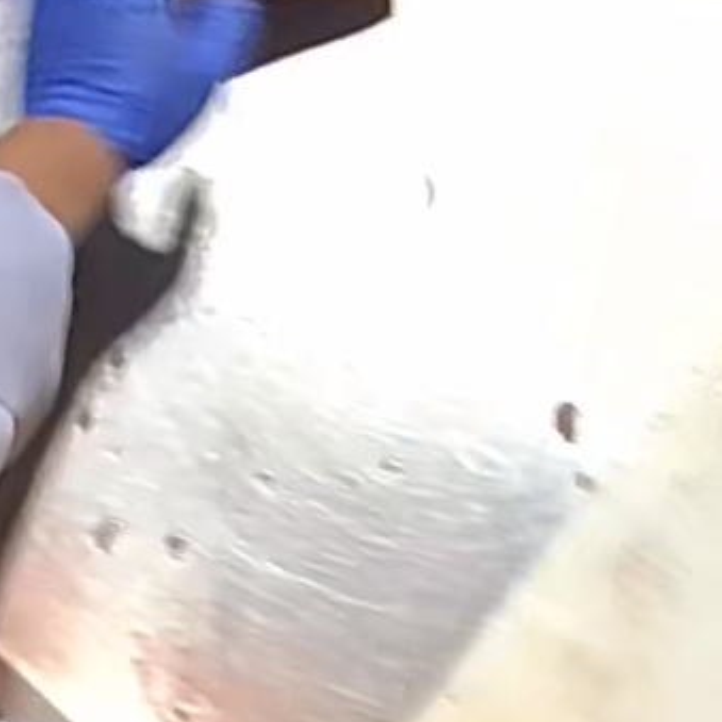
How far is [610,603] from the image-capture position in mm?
468

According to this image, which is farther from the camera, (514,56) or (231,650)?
(514,56)

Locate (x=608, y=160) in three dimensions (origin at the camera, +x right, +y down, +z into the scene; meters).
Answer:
(0.134, -0.108, 0.727)

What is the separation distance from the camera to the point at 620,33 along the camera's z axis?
0.759 metres

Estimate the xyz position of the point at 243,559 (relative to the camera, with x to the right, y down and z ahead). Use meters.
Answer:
(-0.056, 0.094, 0.648)

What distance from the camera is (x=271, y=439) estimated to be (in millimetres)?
667

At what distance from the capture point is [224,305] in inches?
26.85

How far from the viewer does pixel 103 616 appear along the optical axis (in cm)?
63.8

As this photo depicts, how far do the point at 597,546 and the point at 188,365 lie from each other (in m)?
0.268

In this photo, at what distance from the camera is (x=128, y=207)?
693 mm

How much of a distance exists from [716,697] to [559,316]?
254 mm

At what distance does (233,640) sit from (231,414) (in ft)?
0.356

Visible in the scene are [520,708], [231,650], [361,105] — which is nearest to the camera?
[520,708]

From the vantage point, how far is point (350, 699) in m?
0.630

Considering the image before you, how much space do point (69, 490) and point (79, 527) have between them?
1.9 cm

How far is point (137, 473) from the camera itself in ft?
2.169

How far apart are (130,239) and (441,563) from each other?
0.227 meters

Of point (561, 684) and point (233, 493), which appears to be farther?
point (233, 493)

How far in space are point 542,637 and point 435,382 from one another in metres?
0.228

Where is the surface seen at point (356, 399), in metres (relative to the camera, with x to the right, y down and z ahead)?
(-0.002, 0.019, 0.670)

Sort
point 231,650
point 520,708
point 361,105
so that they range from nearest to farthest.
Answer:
point 520,708 → point 231,650 → point 361,105

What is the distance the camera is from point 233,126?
0.711 m

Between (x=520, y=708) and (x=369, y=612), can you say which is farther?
(x=369, y=612)
